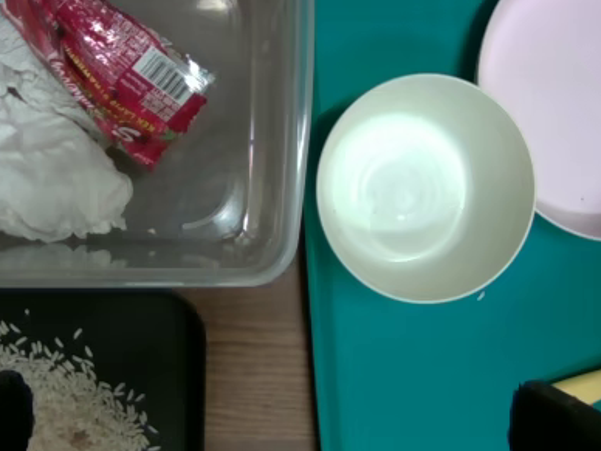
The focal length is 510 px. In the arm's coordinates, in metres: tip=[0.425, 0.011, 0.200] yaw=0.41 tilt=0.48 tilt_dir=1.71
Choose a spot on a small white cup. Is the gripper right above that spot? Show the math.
Small white cup: pixel (423, 182)
Spot straight below the gripper: (224, 282)
Error right in the picture ≈ 0.119 m
Error up in the picture ≈ 0.061 m
Picture right, in the arm's axes = (cos(yaw), sin(yaw)) = (cos(0.41), sin(0.41)) = (0.917, 0.399)
Picture up, in the arm's axes = (-sin(yaw), cos(yaw)) = (-0.399, 0.917)
Move = error right * picture right + error up * picture up = 0.119 * (0.917, 0.399) + 0.061 * (-0.399, 0.917) = (0.085, 0.103) m
Goal = tip + move = (0.425, 0.011) + (0.085, 0.103) = (0.510, 0.114) m
Distance to move = sqrt(0.085^2 + 0.103^2) = 0.134 m
Lined up (within 0.02 m)? 0.134 >= 0.02, so no
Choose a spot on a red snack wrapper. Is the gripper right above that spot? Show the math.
Red snack wrapper: pixel (138, 86)
Spot straight below the gripper: (224, 282)
Error right in the picture ≈ -0.046 m
Error up in the picture ≈ 0.106 m
Picture right, in the arm's axes = (cos(yaw), sin(yaw)) = (cos(0.41), sin(0.41)) = (0.917, 0.399)
Picture up, in the arm's axes = (-sin(yaw), cos(yaw)) = (-0.399, 0.917)
Move = error right * picture right + error up * picture up = -0.046 * (0.917, 0.399) + 0.106 * (-0.399, 0.917) = (-0.084, 0.079) m
Goal = tip + move = (0.425, 0.011) + (-0.084, 0.079) = (0.341, 0.090) m
Distance to move = sqrt((-0.084)^2 + 0.079^2) = 0.115 m
Lined up (within 0.02 m)? 0.115 >= 0.02, so no
